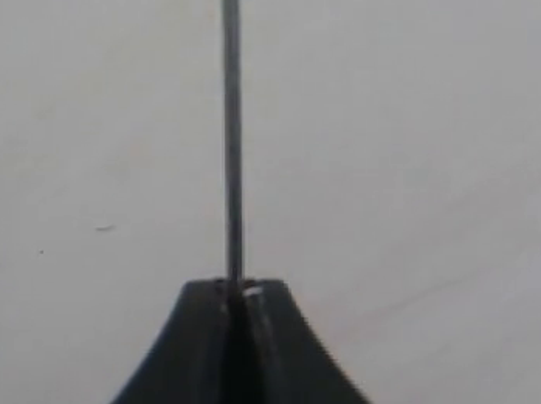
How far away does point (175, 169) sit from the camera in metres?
0.18

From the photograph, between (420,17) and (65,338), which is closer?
(420,17)

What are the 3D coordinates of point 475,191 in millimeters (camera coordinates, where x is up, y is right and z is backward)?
(3, 47, -178)

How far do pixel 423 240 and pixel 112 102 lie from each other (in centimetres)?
8.0

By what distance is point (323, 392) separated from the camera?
0.09 m

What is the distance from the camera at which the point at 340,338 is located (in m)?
0.19

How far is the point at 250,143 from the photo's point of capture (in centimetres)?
17.9

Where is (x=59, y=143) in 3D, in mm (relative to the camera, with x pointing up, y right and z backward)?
(14, -51, -181)

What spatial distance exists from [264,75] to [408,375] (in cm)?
7.9

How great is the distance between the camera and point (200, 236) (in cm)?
18.4

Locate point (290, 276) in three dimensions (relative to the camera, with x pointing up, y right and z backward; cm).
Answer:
(-1.8, 0.5, -18.5)

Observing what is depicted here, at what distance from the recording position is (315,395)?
85 mm

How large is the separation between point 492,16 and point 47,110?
105 millimetres

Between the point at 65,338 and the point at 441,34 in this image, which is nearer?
the point at 441,34

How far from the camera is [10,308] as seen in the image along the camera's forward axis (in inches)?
7.54

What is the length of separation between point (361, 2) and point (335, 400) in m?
0.11

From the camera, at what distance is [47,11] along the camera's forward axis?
17.4 centimetres

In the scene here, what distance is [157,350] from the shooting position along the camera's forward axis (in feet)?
0.31

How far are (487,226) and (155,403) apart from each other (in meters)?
0.12

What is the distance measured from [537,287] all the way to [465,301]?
0.02 metres
